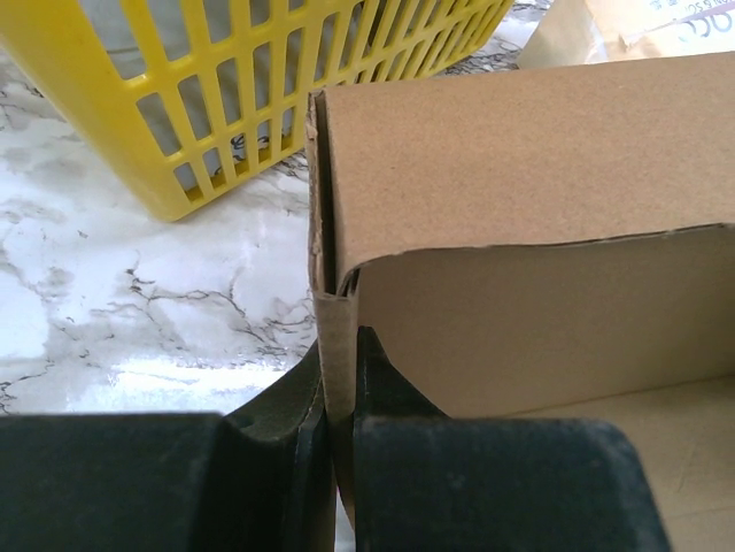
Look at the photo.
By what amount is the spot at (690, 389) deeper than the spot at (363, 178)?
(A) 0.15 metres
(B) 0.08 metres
A

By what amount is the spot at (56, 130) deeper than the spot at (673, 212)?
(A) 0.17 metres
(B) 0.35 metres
A

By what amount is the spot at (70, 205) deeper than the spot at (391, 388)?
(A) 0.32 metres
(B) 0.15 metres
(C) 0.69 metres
B

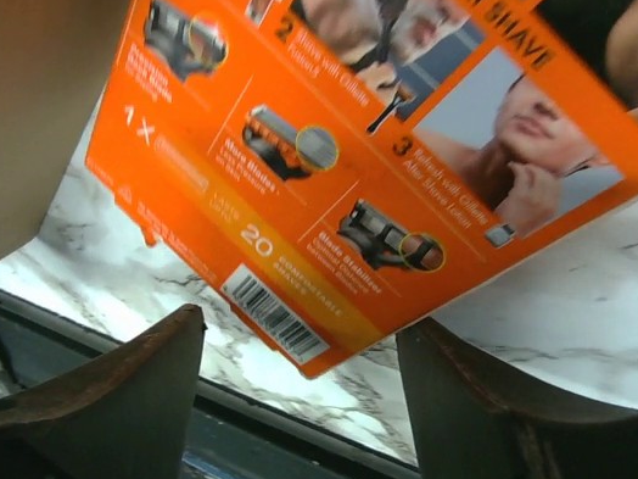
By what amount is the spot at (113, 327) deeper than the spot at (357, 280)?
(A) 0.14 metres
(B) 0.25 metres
A

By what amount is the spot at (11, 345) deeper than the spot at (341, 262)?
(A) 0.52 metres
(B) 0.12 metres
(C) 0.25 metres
C

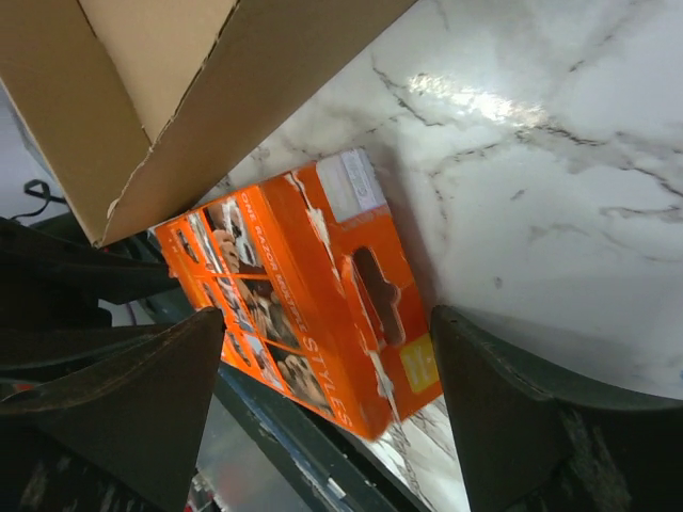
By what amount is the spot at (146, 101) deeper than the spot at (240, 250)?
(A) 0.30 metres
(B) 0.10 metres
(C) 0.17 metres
B

